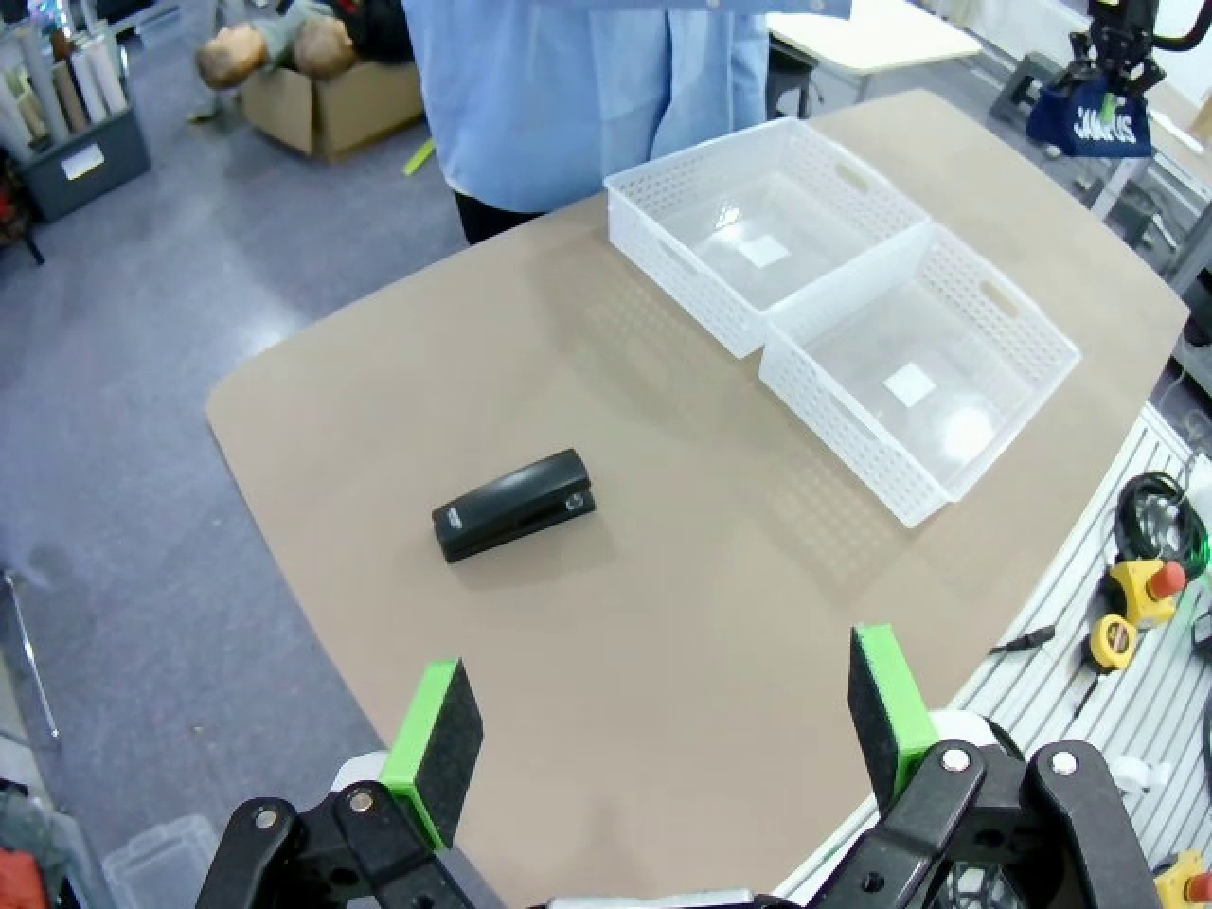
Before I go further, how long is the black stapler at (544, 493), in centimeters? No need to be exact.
12
